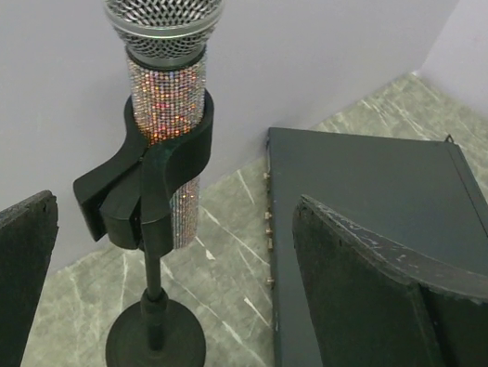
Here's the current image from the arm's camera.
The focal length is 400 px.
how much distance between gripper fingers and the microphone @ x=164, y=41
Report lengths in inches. Roughly 2.6 inches.
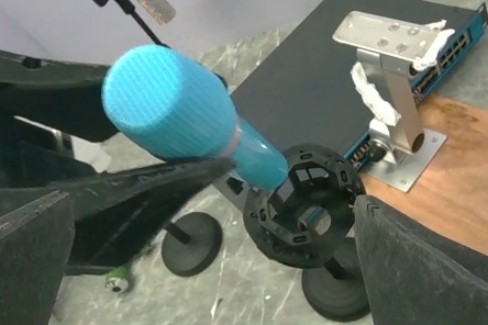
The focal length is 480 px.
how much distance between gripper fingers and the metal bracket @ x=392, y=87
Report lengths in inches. Roughly 15.9 inches.
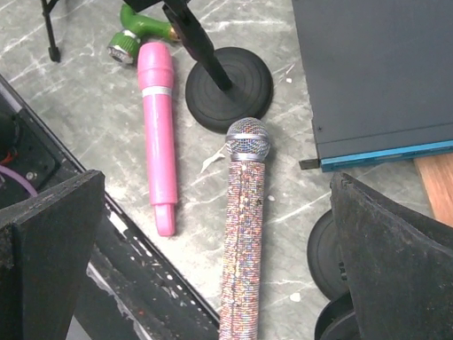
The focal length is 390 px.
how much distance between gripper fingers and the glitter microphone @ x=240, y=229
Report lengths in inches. Roughly 10.3 inches.
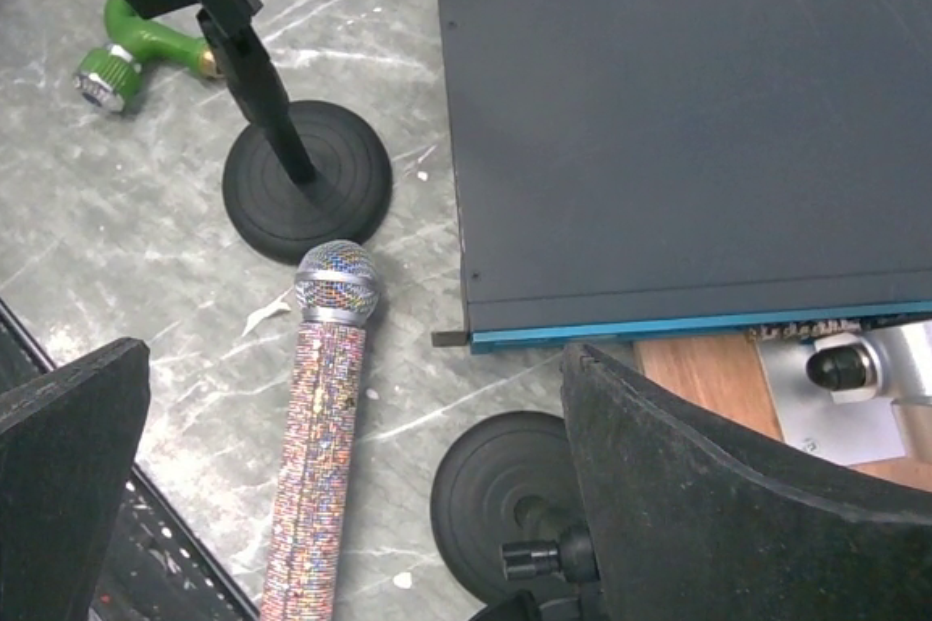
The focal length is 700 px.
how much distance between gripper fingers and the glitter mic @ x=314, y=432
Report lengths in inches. Roughly 9.7 inches.
